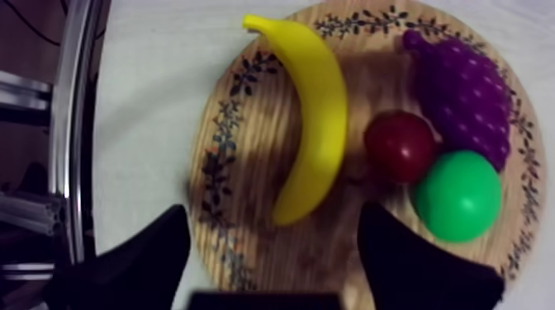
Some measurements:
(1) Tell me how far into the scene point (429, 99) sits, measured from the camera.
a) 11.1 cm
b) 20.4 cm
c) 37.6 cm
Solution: b
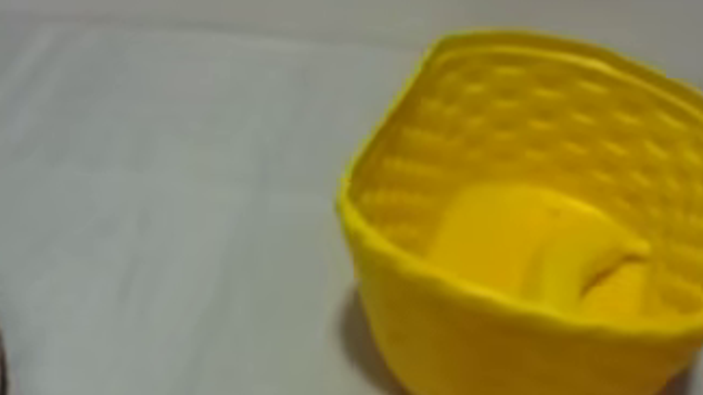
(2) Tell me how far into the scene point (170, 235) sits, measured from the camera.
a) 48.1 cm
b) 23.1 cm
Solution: a
